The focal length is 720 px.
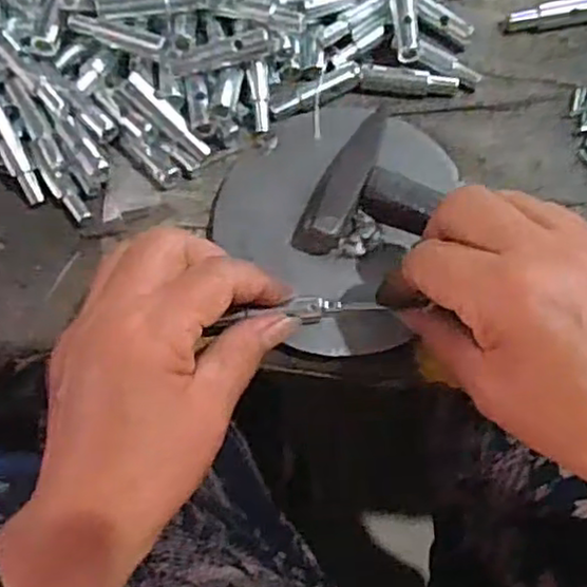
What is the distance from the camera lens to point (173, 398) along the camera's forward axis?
0.926 ft

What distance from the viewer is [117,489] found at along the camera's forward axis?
0.276 metres

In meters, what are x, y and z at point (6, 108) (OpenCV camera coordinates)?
(-0.141, -0.090, 0.379)

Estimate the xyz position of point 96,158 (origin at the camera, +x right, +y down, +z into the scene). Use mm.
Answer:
(-95, -64, 365)

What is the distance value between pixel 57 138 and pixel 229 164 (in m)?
0.085

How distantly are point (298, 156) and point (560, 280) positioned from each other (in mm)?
164

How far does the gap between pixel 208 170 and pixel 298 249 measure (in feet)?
0.214

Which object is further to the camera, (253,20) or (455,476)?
(455,476)

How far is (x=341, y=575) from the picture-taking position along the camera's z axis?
86.9 centimetres

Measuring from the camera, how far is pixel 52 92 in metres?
0.372

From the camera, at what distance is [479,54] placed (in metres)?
0.386

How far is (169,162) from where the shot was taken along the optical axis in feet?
1.228

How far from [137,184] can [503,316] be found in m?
0.208

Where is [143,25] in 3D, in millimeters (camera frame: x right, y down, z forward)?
(-75, -134, 386)

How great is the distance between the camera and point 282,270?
34.9 cm

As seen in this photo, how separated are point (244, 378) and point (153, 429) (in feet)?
0.158

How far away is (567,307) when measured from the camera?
248mm

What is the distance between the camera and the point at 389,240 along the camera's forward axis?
0.350 meters

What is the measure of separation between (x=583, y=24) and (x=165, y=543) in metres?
0.374
